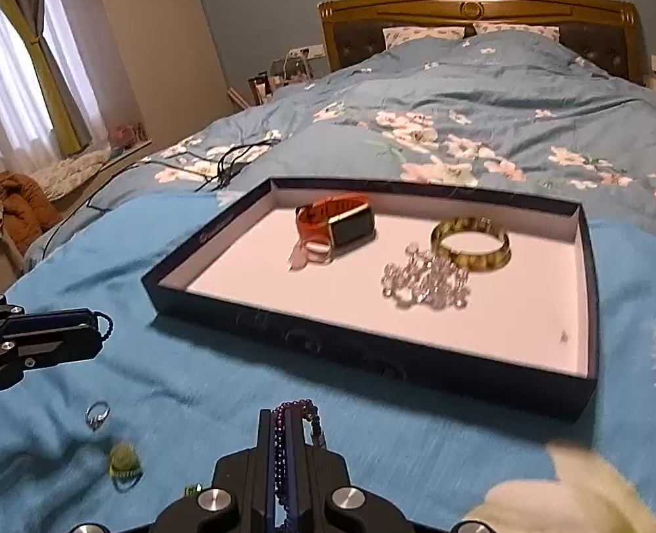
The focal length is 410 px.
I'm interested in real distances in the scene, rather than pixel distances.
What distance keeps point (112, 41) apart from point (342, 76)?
146.0 cm

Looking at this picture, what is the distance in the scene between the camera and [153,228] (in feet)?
1.415

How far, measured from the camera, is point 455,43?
5.559 ft

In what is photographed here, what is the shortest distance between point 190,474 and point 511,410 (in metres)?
0.164

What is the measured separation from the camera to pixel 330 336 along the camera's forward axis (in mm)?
211

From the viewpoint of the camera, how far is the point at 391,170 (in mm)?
600

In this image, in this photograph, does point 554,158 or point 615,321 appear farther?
point 554,158

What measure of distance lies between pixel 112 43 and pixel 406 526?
9.059ft

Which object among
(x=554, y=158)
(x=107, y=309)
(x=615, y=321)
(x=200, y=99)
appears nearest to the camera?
(x=615, y=321)

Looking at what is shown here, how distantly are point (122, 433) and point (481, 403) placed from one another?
0.657ft

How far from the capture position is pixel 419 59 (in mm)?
1673

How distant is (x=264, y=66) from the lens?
2625 mm

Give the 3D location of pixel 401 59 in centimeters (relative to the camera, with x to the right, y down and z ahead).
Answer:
(37.5, -100.0, 175.1)

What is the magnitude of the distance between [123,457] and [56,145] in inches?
107.04

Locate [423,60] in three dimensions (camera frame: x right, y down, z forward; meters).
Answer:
(0.459, -0.949, 1.658)

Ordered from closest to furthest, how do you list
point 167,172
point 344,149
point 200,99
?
point 344,149 < point 167,172 < point 200,99

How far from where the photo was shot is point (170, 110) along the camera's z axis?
96.90 inches

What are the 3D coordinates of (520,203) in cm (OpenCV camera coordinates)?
(15.8, -5.5, 30.3)

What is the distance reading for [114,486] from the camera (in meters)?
0.168

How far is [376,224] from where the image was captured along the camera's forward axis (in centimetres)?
34.9

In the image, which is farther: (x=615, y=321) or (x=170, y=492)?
(x=615, y=321)

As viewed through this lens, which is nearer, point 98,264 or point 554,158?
point 98,264

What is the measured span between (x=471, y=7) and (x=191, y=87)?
1910 mm
